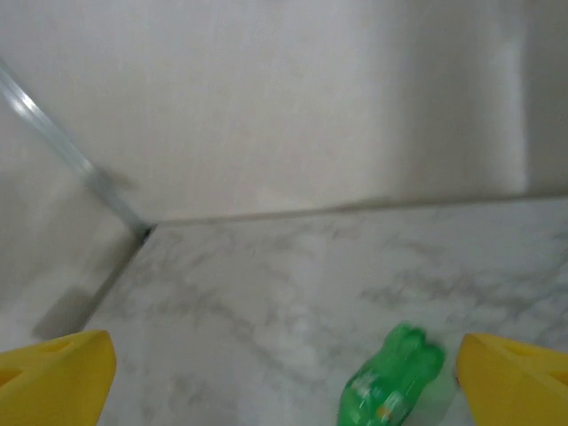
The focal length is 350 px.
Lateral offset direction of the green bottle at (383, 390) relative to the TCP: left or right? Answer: Right
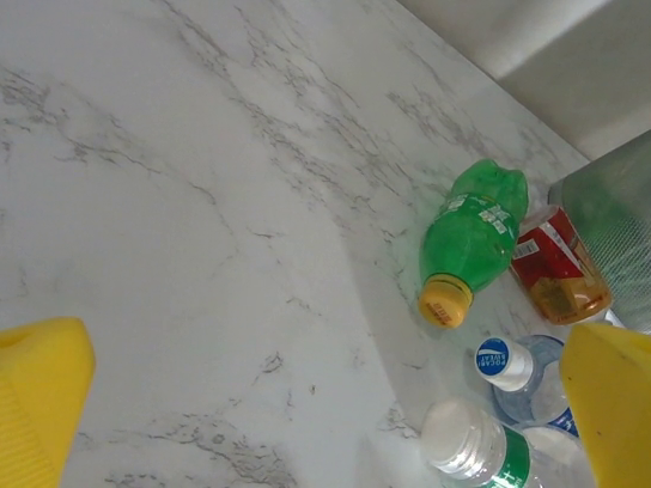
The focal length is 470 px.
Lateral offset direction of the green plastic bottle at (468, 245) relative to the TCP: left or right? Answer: Right
